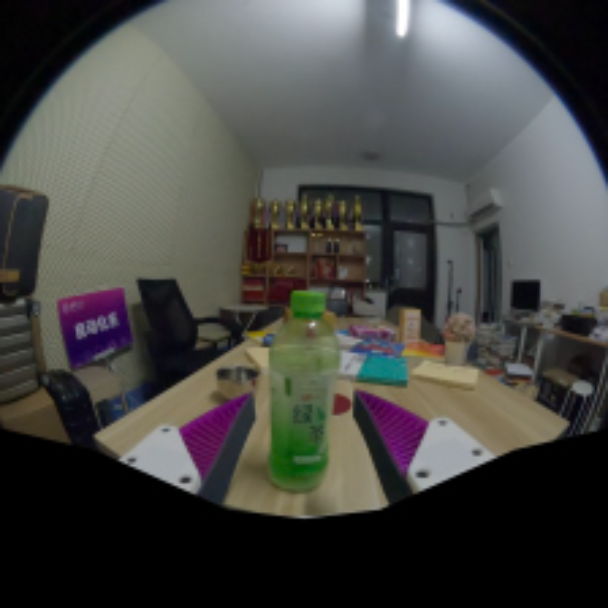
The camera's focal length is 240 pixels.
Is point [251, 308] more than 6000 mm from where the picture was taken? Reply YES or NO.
NO.
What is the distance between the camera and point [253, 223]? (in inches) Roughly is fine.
It's about 134 in away.
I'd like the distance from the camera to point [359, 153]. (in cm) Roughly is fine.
Somewhere near 291 cm.
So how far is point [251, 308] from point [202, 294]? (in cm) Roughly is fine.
Close to 70 cm.
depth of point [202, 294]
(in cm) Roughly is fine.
About 234 cm from the camera.
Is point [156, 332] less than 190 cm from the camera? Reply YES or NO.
YES.
